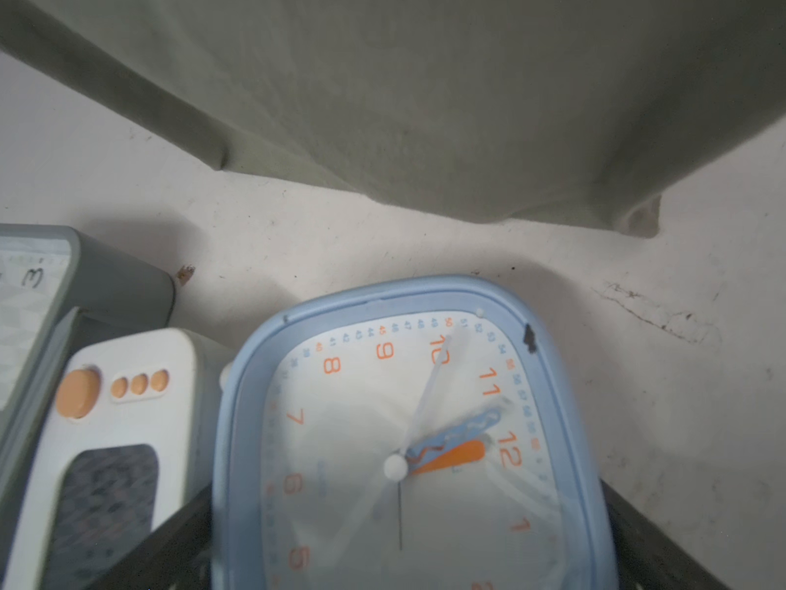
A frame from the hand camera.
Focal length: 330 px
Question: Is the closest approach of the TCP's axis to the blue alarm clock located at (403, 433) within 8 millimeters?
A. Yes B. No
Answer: B. No

